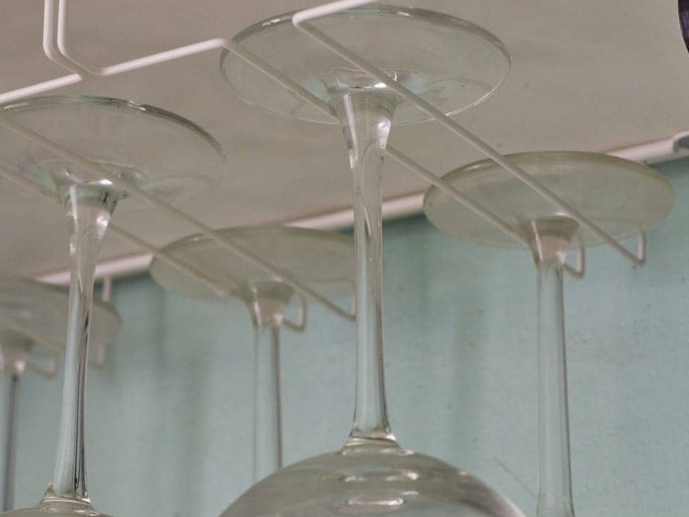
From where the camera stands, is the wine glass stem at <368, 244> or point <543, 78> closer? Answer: Of the wine glass stem at <368, 244> and point <543, 78>, the one in front from the camera's view is the wine glass stem at <368, 244>.
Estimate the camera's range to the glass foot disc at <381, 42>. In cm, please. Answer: Along the camera's viewing axis, the glass foot disc at <381, 42> is 57.6 centimeters out.
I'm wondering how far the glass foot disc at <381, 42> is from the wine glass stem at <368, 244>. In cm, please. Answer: The segment joining the wine glass stem at <368, 244> and the glass foot disc at <381, 42> has a length of 5.1 centimeters.
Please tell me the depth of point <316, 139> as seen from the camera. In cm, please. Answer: In this image, the depth of point <316, 139> is roughly 75.6 centimeters.
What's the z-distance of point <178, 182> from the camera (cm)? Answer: Seen from the camera, point <178, 182> lies at a depth of 65.7 centimeters.
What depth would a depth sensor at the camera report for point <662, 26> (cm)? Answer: Measured from the camera, point <662, 26> is 67.7 centimeters away.
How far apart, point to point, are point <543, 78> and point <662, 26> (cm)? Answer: From point <543, 78> to point <662, 26> it is 4.7 centimeters.
